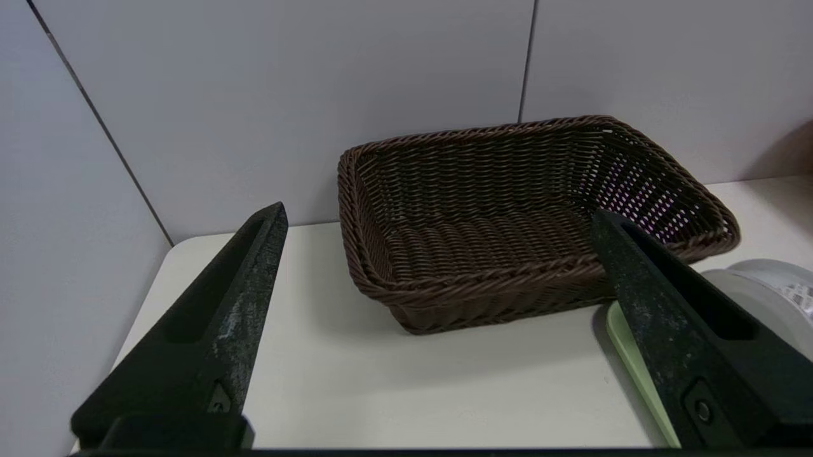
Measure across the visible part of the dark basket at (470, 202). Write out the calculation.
Real size ≈ 29.7 cm
Edges: (344, 245), (709, 192)
Size in pixels = √((709 - 344)² + (245 - 192)²) = 369 px
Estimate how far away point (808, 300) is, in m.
0.249
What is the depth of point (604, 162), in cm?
42.8
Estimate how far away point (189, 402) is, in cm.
6.4
